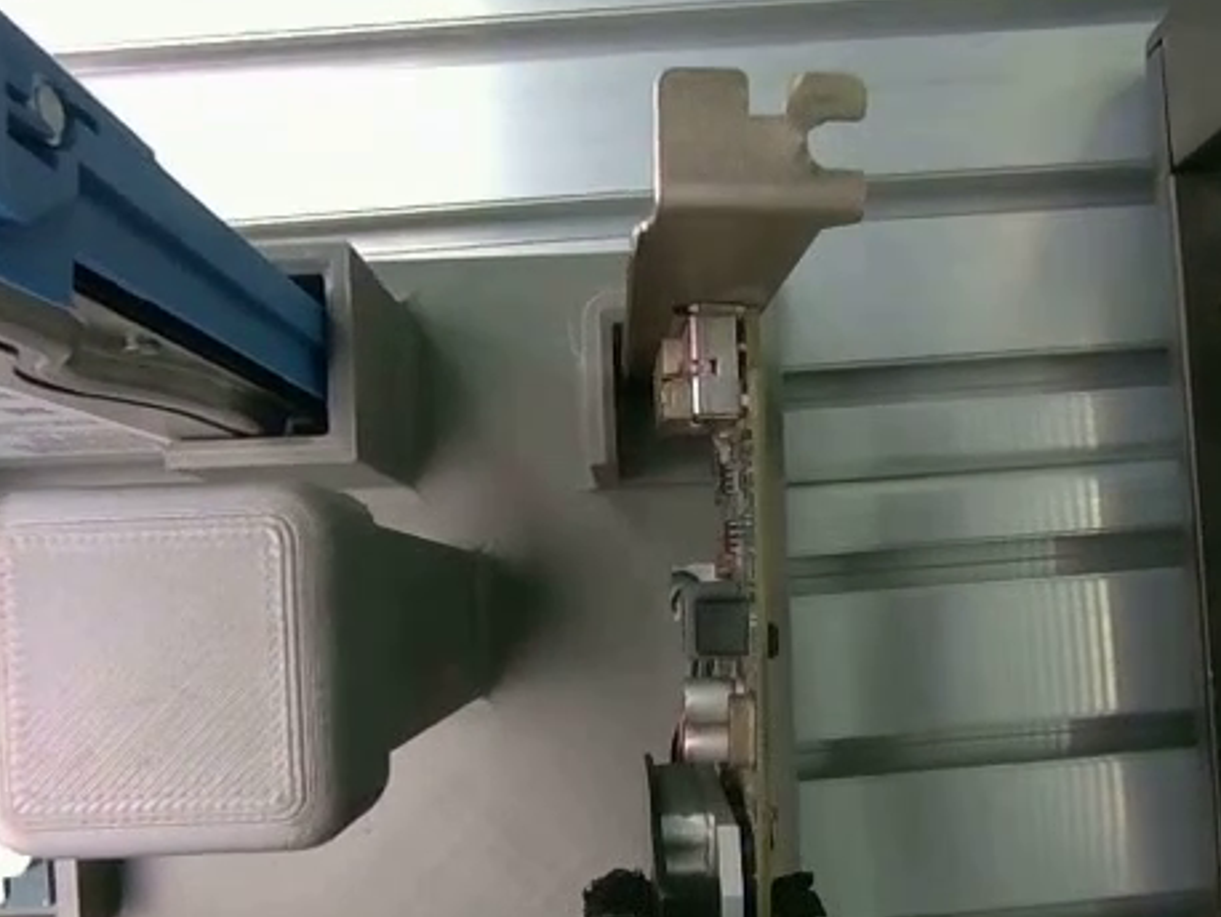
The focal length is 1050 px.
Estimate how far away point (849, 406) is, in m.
0.226
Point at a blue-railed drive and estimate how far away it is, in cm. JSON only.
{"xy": [59, 233], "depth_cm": 9.9}
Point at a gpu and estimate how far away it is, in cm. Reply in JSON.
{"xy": [739, 606], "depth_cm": 14.3}
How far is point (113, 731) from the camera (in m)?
0.078
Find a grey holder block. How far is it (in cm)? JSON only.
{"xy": [153, 659], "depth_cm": 7.8}
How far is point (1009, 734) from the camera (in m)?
0.226
